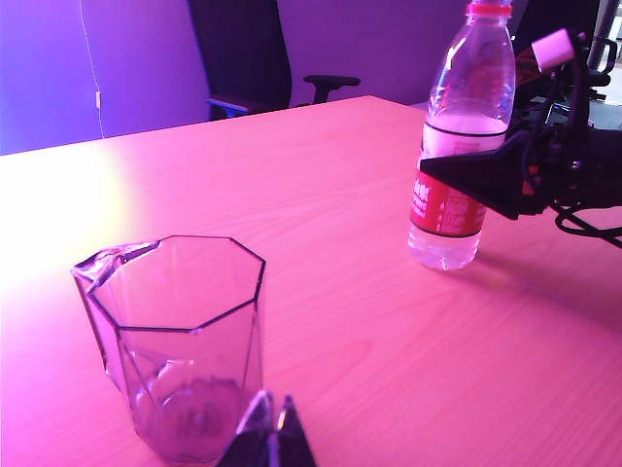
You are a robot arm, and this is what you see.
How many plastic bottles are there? There is one plastic bottle.
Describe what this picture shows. Under pink and purple light, a clear angular cup stands on a wooden table near the tips of a gripper, while another black gripper reaches to a clear bottle with a red label, with dark office chairs behind.
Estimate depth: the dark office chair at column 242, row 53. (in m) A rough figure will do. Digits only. 1.7
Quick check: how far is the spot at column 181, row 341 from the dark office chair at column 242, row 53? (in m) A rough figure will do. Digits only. 1.7
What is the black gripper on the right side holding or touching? It is at a clear plastic bottle with a red label, and appears to be gripping it.
